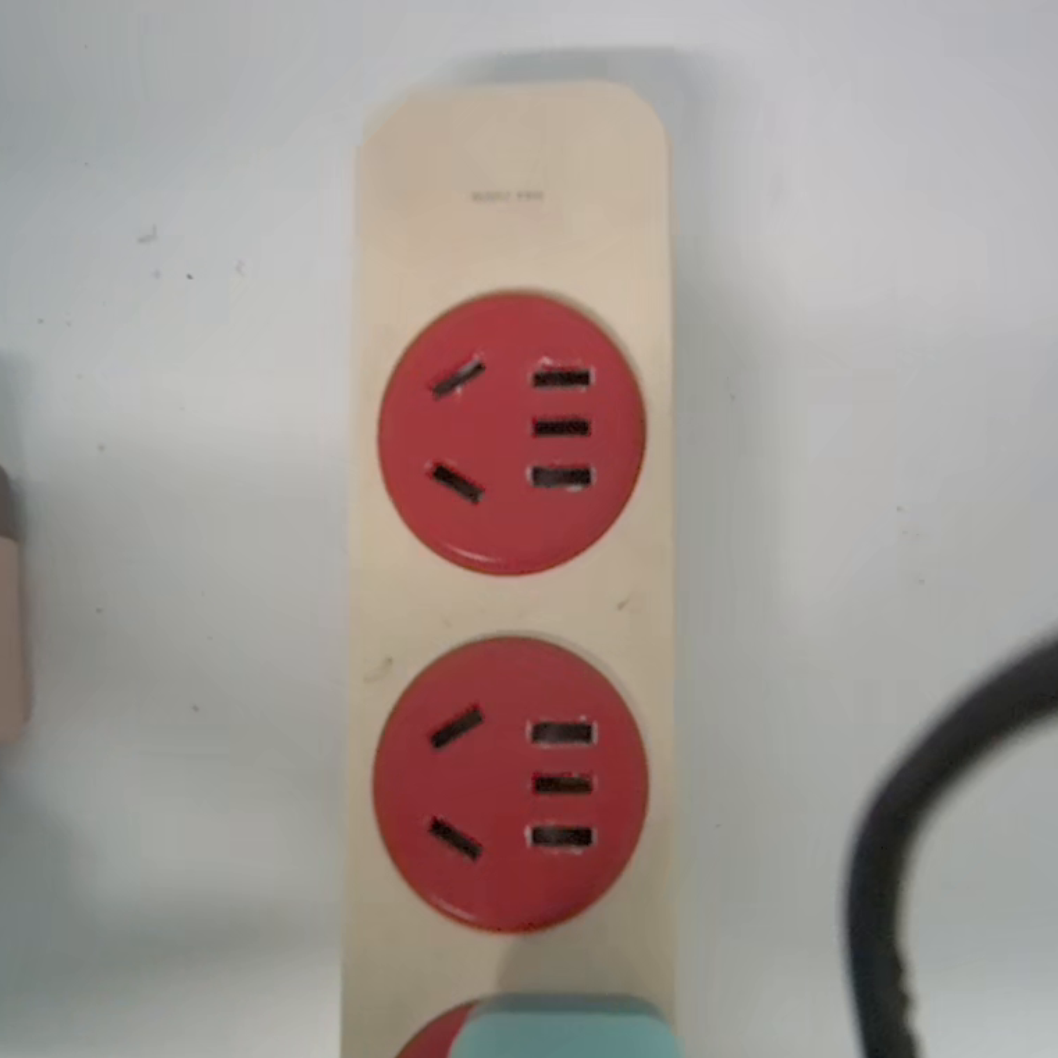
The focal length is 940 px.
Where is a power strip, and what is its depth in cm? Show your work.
Location: (516, 515)
Opposite edges: (350, 645), (674, 651)
Apparent size = sqrt((674 - 350)**2 + (651 - 645)**2) = 324 px
Physical size ~ 4.5 cm
Depth = focal length * physical size / apparent size = 940 * 4.5 / 324 = 13.1 cm
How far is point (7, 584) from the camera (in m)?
0.155
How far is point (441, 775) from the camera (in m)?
0.126
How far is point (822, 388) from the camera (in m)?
0.156
